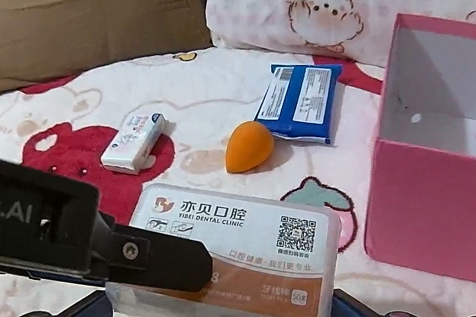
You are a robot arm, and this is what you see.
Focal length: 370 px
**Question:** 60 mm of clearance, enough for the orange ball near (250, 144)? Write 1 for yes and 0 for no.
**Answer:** 1

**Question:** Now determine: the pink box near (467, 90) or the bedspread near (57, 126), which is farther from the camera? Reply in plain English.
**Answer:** That would be the bedspread.

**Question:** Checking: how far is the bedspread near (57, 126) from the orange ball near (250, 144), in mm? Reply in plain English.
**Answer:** Just about 294 mm.

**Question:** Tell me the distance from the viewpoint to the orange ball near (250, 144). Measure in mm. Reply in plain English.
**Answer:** Around 326 mm.

